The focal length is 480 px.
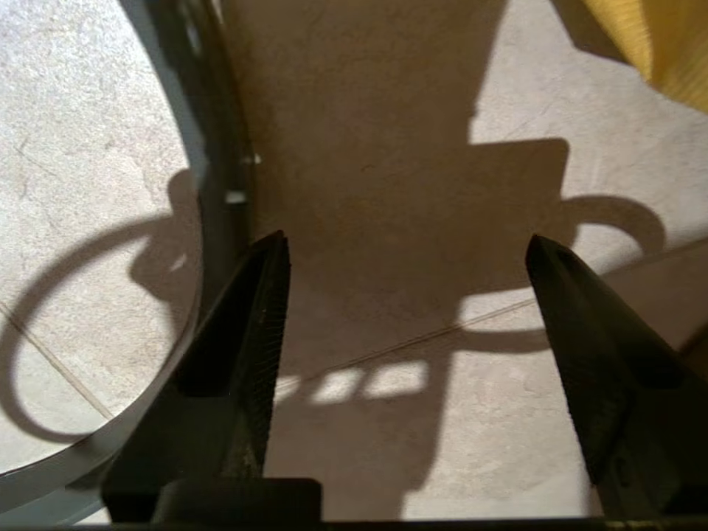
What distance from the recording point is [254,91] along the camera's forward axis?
0.12 m

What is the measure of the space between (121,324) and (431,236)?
0.333 ft

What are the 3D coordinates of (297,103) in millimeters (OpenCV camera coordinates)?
(-14, -42, 123)

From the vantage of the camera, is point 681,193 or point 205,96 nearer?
point 205,96

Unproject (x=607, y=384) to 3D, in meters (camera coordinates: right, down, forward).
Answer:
(0.043, 0.020, 0.079)

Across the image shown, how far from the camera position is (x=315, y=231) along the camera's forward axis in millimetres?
144

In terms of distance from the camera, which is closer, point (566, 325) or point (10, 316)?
point (566, 325)

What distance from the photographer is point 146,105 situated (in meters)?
0.12

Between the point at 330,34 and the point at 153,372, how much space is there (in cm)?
12.2

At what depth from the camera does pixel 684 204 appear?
154 mm

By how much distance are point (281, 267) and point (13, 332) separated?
0.310 ft

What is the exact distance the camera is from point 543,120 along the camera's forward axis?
13.4cm

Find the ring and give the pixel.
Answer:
[217, 148]

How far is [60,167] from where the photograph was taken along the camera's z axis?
4.80 inches

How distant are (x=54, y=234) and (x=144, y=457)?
92 mm

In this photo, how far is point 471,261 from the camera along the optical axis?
15.8 cm

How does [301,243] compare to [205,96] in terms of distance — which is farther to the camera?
[301,243]

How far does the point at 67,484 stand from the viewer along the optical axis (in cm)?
15.6
